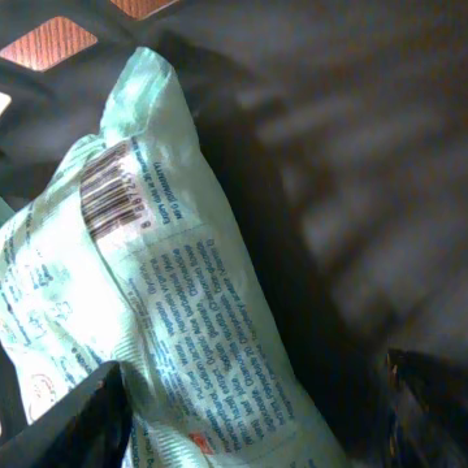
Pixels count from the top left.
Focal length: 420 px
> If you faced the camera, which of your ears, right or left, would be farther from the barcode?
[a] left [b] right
[a]
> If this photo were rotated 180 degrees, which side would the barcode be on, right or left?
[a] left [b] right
[b]
